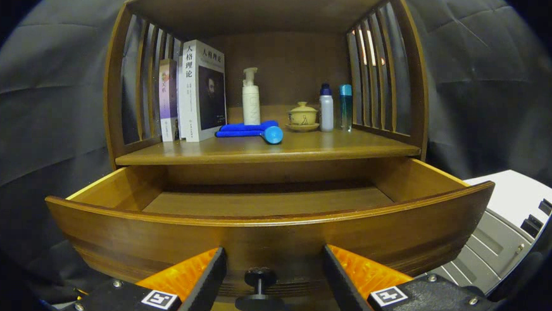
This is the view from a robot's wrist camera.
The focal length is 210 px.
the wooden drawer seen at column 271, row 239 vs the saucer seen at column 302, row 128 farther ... the saucer
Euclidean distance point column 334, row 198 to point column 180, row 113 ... 39.4 cm
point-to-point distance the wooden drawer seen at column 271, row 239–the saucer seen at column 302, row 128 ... 40.0 cm
